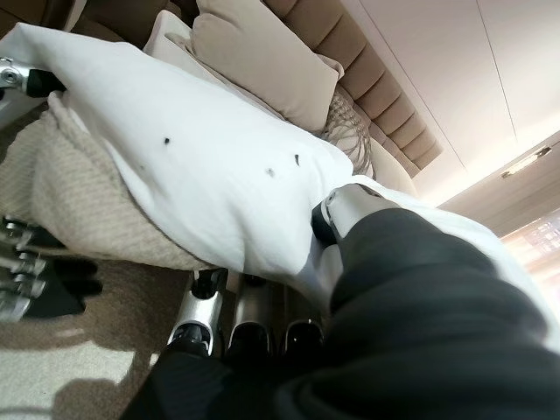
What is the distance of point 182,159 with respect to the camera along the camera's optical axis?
102mm

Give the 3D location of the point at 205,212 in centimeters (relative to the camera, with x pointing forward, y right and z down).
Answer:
(10.4, -2.8, -0.2)

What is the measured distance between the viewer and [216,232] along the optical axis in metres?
0.105

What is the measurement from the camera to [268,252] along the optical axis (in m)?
0.105

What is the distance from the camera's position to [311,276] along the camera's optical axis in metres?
0.106

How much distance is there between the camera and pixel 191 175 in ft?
0.336

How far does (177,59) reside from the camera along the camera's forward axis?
685 mm

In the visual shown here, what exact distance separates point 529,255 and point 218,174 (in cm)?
252.9

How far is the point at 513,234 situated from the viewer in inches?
76.37

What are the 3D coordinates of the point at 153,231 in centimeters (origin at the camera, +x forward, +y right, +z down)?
(10.6, -4.8, 0.6)

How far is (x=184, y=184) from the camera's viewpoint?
103 mm
